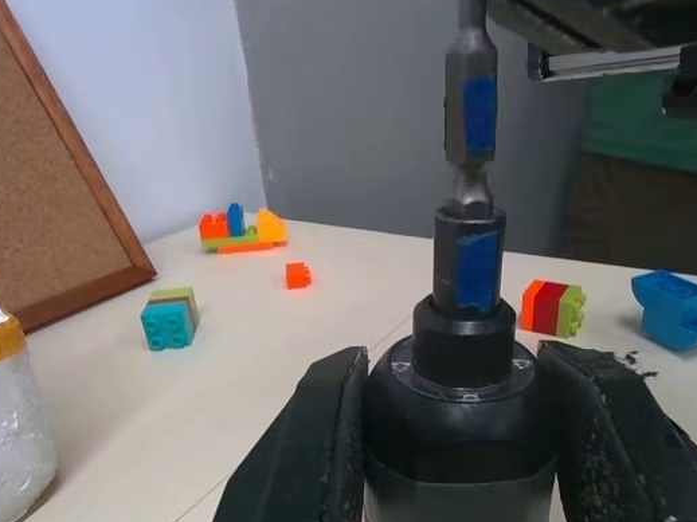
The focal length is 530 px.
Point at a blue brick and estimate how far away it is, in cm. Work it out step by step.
Location: (165, 321)
Edge pixels: (143, 328), (191, 322)
Apparent size = sqrt((191 - 143)**2 + (328 - 322)**2) = 48 px
True size ~ 3.5 cm
Distance = focal length * true size / apparent size = 530 * 3.5 / 48 = 38.6 cm
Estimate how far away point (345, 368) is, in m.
0.085
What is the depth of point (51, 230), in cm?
47.5
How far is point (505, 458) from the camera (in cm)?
7.8
